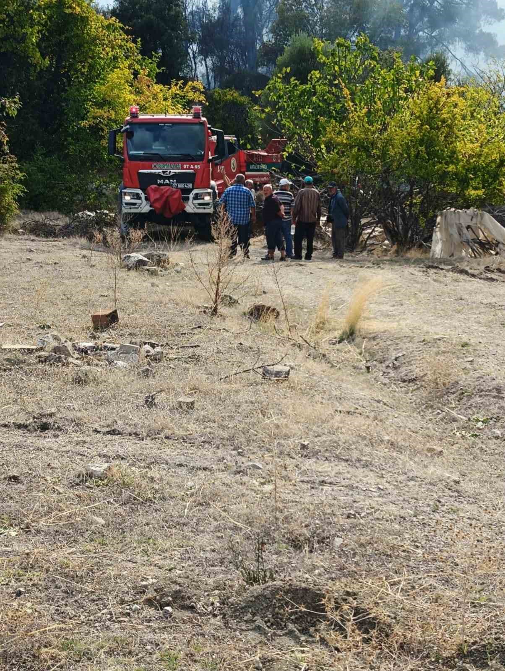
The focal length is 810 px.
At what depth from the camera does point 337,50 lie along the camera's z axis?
19.6 meters

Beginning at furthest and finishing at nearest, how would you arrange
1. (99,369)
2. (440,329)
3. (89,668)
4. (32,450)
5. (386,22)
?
(386,22) → (440,329) → (99,369) → (32,450) → (89,668)

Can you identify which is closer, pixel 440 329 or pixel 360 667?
pixel 360 667

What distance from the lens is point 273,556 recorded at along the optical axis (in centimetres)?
387

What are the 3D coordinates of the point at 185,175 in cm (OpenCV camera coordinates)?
(-144, -344, 1728)

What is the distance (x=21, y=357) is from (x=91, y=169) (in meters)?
19.2

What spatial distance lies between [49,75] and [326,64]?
1011cm

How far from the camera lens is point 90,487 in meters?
4.51

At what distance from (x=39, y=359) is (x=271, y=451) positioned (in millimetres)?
2662

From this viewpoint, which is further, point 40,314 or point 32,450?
point 40,314

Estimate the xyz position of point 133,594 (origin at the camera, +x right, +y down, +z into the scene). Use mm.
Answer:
(-517, 1121, 3492)

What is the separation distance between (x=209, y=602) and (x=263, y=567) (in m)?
0.34

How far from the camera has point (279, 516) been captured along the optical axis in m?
4.19

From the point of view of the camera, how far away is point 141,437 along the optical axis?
17.7 feet

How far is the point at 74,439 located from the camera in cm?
530

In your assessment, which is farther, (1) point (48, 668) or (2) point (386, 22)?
(2) point (386, 22)

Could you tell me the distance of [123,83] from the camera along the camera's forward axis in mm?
25062

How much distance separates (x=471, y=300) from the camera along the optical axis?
35.9ft

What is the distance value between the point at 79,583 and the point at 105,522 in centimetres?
57

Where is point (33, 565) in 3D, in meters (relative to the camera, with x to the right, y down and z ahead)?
(-1.00, 1.05, 3.68)

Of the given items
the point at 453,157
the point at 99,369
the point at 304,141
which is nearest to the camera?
the point at 99,369

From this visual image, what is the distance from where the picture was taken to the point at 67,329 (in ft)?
27.3

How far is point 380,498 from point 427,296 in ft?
22.9
